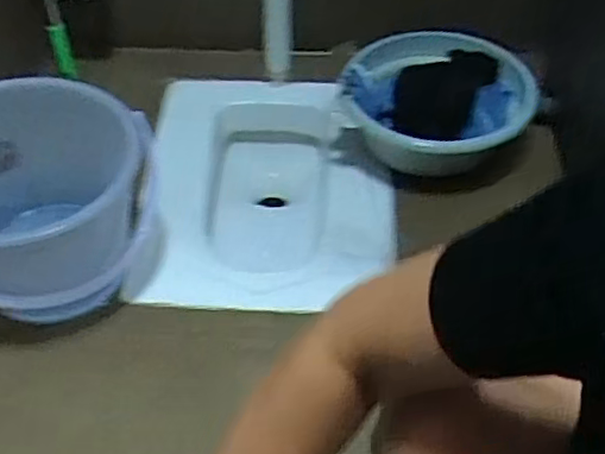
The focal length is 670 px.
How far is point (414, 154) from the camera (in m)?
1.02
